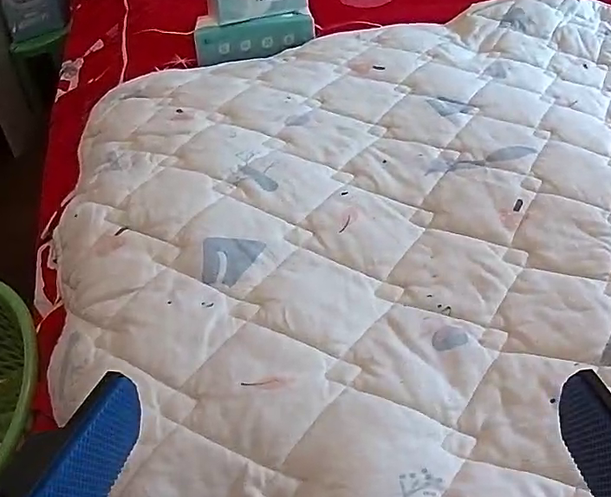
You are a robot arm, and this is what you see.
### the surface at column 10, row 313 vs the surface at column 499, row 317, which is further away
The surface at column 10, row 313, I'd say.

### Tell me which of the surface at column 464, row 447 and the surface at column 163, row 229 is more distant from the lens.
It's the surface at column 163, row 229.

### Say whether the surface at column 498, row 232 is located less than 27 cm from the camera that shot this. (yes/no)
no

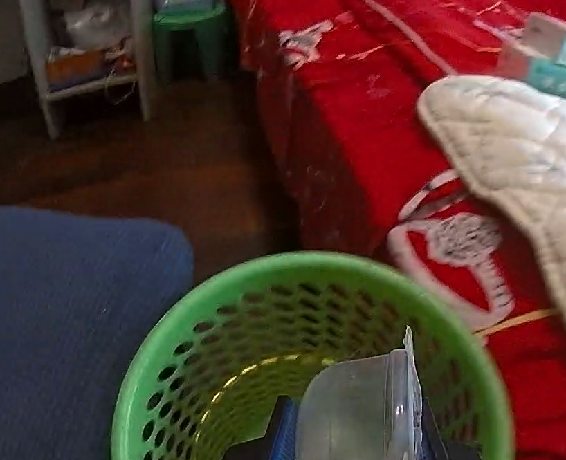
### the surface at column 486, row 291 vs the surface at column 10, row 245, which is further away
The surface at column 10, row 245, I'd say.

### Tell me which of the surface at column 139, row 86 and the surface at column 196, row 237 is more distant from the lens.
It's the surface at column 139, row 86.

### Say whether the surface at column 190, row 48 is located less than 110 cm from the camera that shot this. (yes/no)
no

